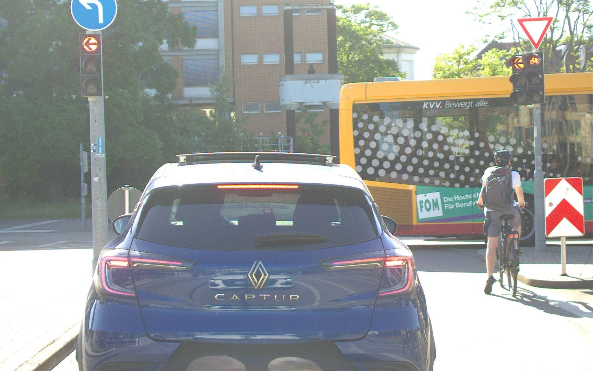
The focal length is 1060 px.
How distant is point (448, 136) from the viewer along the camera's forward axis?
1934 cm

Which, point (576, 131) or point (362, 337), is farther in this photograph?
point (576, 131)

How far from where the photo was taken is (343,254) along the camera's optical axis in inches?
195

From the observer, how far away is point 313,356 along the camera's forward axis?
484 cm

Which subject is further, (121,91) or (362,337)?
(121,91)

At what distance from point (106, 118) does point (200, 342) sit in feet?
159

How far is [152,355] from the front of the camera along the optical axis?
15.9ft

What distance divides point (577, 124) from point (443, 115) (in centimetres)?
355

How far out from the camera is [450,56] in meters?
78.4

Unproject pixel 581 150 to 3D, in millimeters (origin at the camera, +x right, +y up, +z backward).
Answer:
(5717, 624, -21085)

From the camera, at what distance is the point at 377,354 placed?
4864 millimetres

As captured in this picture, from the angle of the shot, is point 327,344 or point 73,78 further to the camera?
point 73,78

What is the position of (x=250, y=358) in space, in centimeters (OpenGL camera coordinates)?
(-21, -82, -496)

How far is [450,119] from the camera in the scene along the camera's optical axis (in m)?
22.0

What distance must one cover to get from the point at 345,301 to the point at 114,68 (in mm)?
49804

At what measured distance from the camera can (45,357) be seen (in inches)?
314

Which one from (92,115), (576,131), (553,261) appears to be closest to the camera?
(553,261)

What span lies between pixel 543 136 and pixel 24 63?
35.1m

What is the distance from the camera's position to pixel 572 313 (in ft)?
37.0

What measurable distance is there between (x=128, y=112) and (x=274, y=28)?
1149 inches

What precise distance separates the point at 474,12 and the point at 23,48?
30282 millimetres

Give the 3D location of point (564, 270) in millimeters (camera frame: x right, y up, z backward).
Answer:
(3548, -1163, -13907)

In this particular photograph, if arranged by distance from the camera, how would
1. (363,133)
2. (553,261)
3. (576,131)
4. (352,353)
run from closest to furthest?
(352,353)
(553,261)
(576,131)
(363,133)
